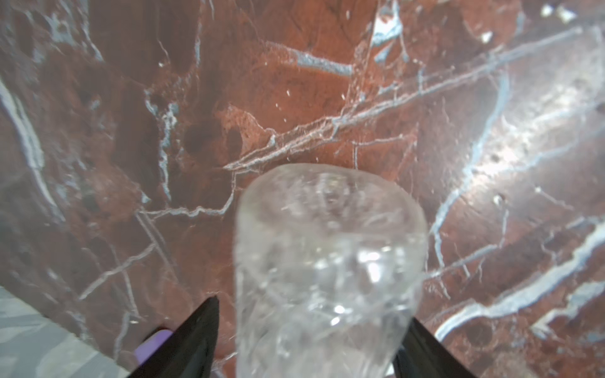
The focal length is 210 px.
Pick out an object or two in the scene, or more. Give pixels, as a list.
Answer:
- bottle [327, 261]

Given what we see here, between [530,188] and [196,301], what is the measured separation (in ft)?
0.667

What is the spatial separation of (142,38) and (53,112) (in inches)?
3.34

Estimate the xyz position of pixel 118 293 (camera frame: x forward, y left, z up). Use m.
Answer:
(0.184, 0.160, -0.086)

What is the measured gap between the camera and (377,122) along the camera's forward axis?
0.087 meters

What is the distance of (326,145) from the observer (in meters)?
0.096

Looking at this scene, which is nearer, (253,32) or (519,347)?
(253,32)

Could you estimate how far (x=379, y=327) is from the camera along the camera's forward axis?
0.095 m

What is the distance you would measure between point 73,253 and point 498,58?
0.295 m

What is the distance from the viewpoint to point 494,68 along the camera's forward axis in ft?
0.239

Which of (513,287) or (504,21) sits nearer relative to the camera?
(504,21)

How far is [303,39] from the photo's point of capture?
83mm

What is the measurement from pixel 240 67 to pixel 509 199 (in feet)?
0.405

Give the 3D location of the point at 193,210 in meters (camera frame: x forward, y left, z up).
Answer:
(0.129, 0.066, -0.013)

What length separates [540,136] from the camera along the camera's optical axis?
0.251ft

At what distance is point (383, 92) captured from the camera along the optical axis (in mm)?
83

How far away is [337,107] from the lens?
0.089 meters
